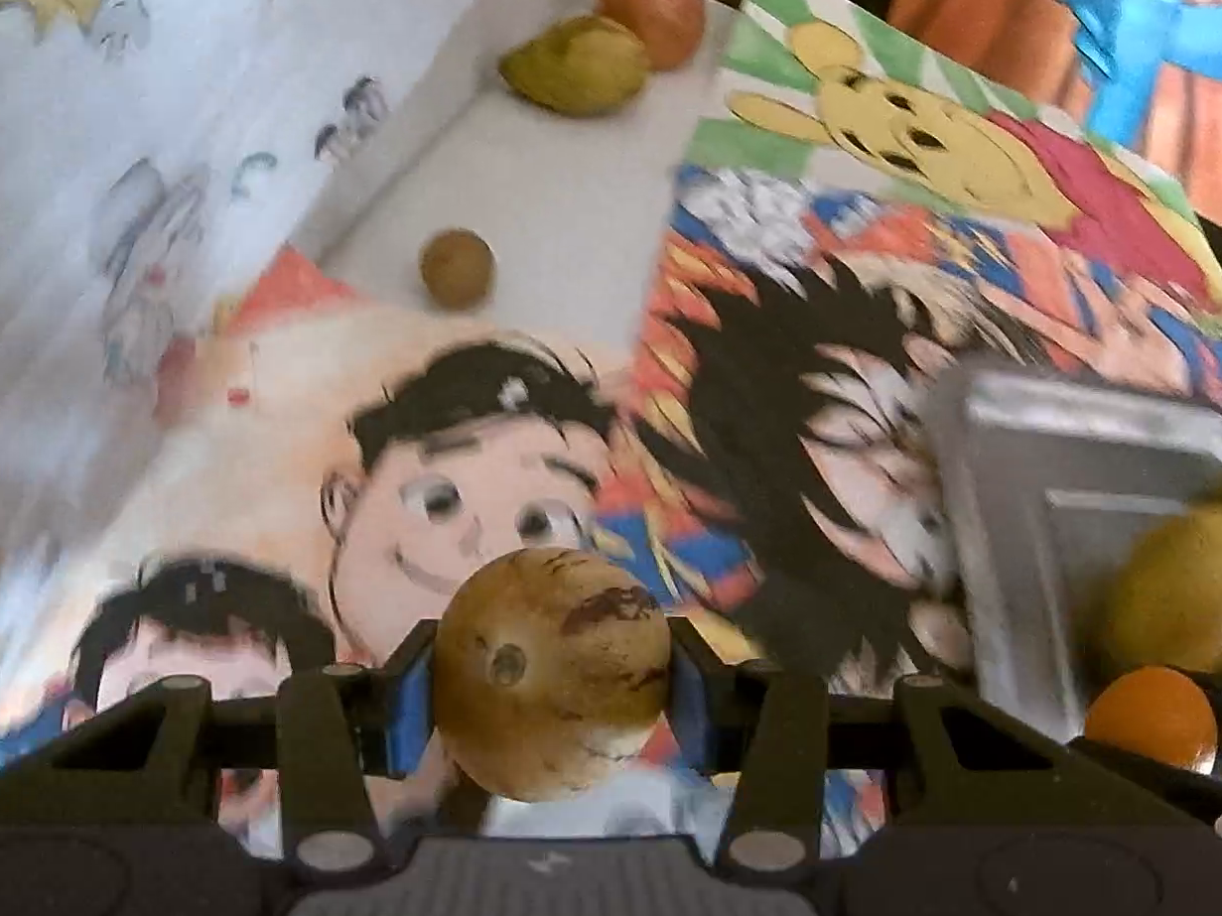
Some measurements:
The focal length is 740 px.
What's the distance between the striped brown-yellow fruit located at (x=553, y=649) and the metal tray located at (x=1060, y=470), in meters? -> 0.216 meters
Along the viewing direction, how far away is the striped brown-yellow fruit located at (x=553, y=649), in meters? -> 0.120 meters
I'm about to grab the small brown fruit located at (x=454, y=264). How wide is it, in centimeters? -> 2.5 centimeters
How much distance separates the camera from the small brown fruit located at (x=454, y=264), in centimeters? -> 24.3 centimeters
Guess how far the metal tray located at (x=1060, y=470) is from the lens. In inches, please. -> 8.8 inches
